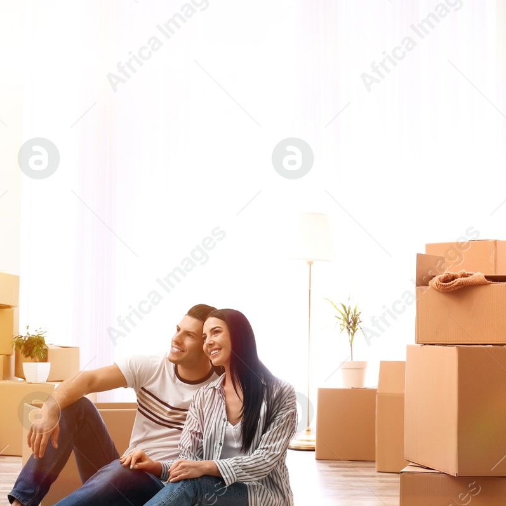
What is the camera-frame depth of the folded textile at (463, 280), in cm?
232.2
